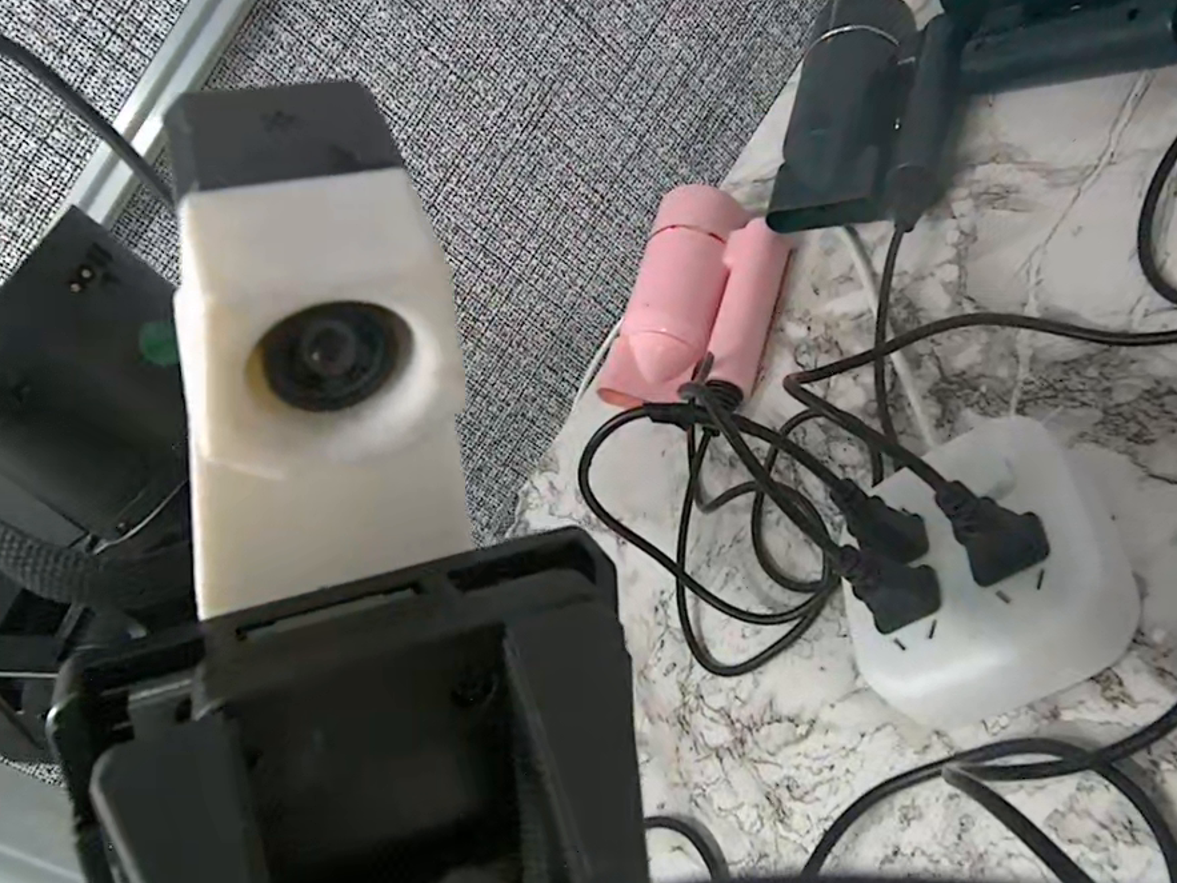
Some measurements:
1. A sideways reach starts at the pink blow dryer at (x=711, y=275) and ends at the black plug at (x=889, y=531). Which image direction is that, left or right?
right
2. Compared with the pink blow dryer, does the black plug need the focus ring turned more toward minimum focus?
yes
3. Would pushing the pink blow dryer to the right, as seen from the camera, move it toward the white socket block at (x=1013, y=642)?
yes
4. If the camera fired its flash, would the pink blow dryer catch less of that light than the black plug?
yes
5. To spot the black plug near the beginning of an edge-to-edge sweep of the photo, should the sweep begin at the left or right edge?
right
